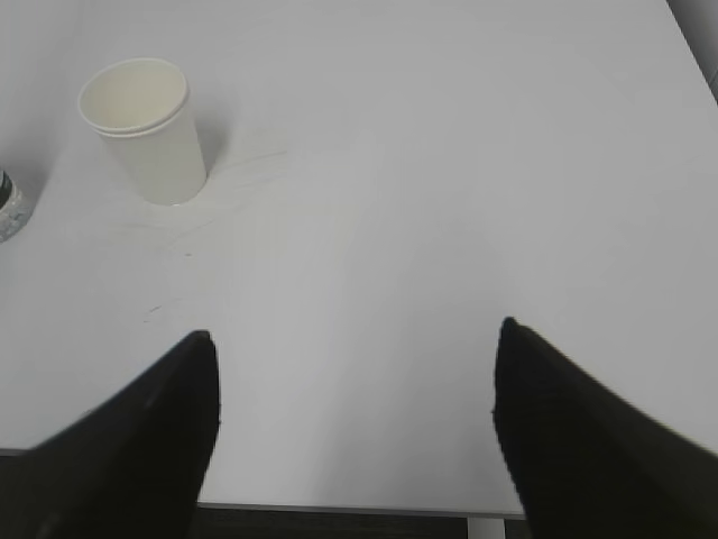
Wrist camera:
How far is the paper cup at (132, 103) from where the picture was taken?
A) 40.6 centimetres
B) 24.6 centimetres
A) 40.6 centimetres
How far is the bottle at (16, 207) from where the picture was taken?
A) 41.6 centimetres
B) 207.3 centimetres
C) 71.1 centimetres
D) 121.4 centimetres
A) 41.6 centimetres
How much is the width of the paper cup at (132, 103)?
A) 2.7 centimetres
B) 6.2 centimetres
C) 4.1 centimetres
B) 6.2 centimetres
